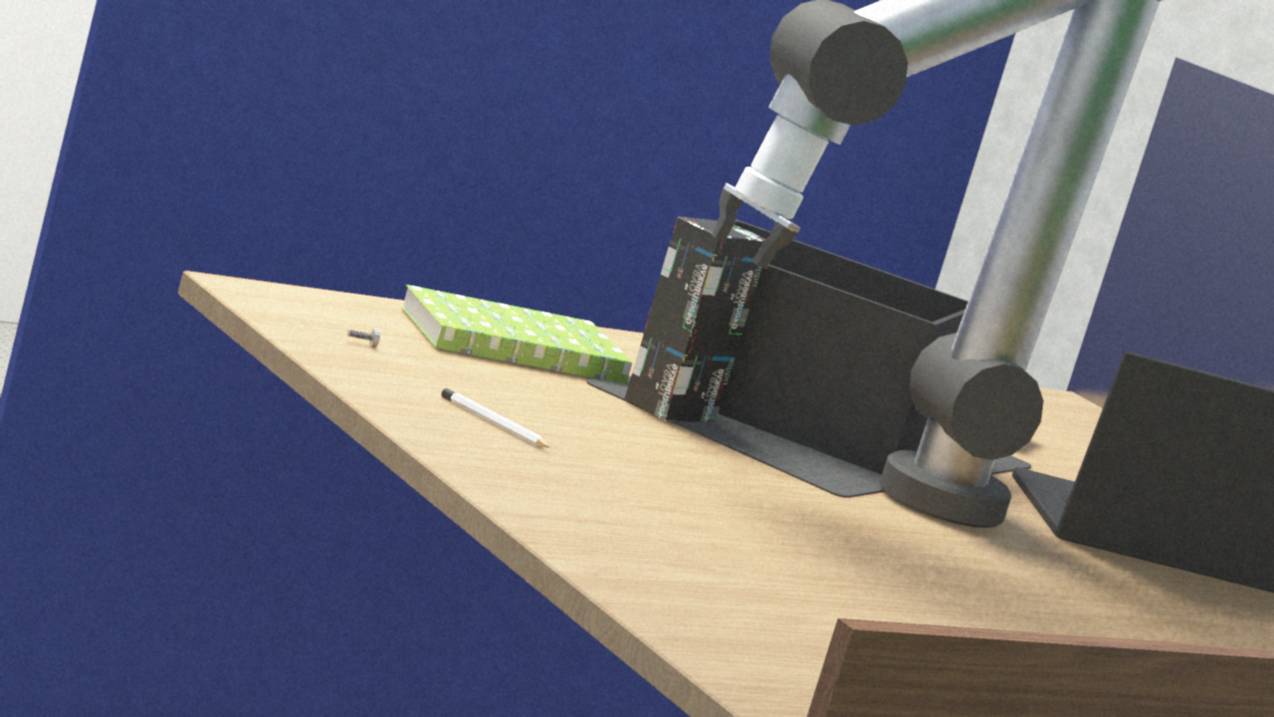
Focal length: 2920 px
Give me the longest visible dimension of the box at (x=695, y=322).
1: 94 cm 2: 205 cm 3: 43 cm 4: 20 cm
4
How far is it from the pencil at (x=494, y=418) over to the book at (x=516, y=335)?
1: 28 cm 2: 80 cm 3: 48 cm
1
Looking at the picture, what's the actual width of the box at (x=695, y=322)?
1: 20 cm 2: 5 cm 3: 10 cm 4: 2 cm
3
